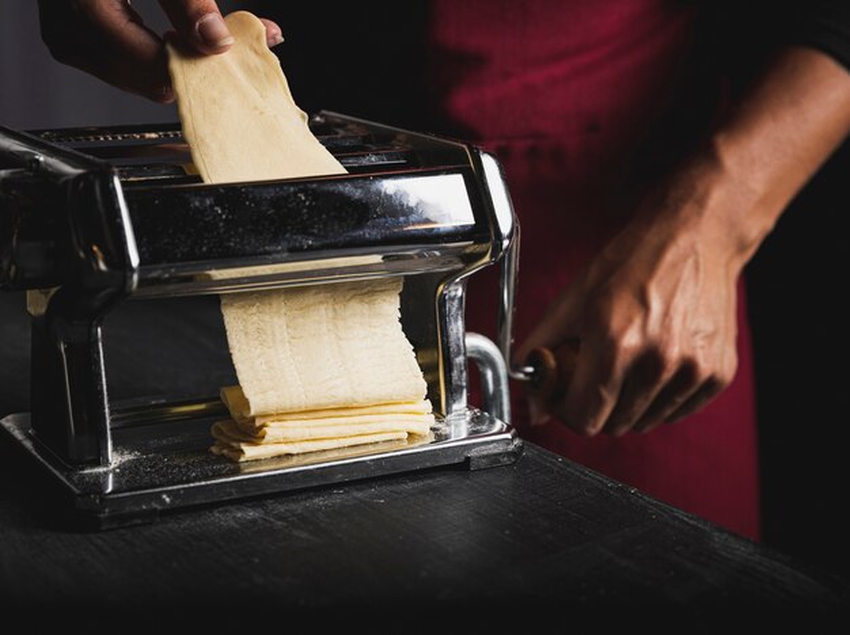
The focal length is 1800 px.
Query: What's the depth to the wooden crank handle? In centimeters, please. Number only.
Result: 81.5
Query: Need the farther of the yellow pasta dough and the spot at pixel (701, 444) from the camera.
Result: spot at pixel (701, 444)
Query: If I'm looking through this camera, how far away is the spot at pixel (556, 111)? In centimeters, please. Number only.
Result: 102.5
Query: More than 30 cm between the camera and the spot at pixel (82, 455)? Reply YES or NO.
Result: YES
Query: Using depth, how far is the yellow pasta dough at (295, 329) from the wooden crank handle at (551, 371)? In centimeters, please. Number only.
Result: 15.2
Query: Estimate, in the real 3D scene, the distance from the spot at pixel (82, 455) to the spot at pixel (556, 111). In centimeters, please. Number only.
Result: 42.8
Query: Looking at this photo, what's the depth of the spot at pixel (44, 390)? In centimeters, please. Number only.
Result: 71.3
